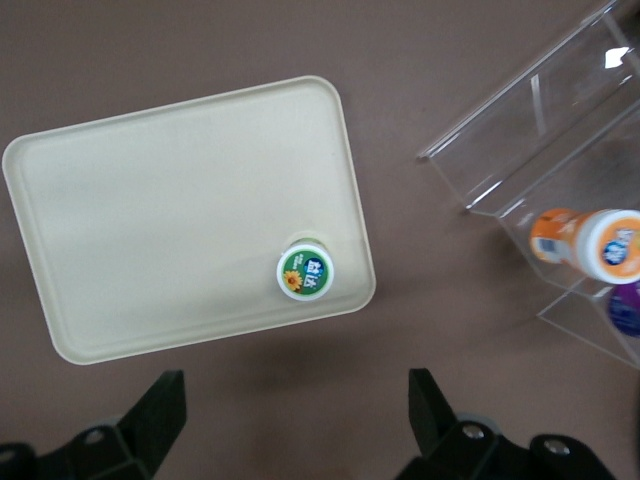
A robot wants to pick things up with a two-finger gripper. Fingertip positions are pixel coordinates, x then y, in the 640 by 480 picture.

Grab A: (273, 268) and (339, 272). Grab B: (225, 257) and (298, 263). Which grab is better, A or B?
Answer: A

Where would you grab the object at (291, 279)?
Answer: [[270, 258], [342, 275]]

